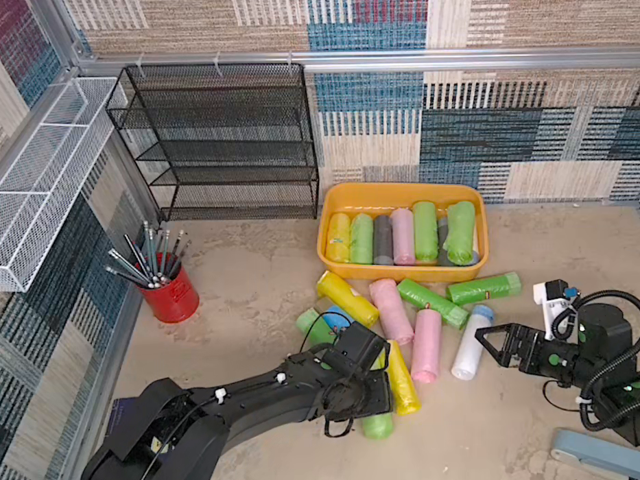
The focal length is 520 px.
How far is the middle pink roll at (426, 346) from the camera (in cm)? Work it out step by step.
Actual size: about 13.8 cm
Edges: (426, 310), (426, 382)
Size in the image = 382 - 310 = 72 px
Depth = focal length * actual size / size in the image = 520 * 13.8 / 72 = 99.7 cm
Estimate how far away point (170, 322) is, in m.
1.044
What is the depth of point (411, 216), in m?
1.162
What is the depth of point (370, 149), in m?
1.144
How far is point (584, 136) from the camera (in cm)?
112.6
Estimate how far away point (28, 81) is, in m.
0.842
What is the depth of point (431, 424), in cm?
91.4
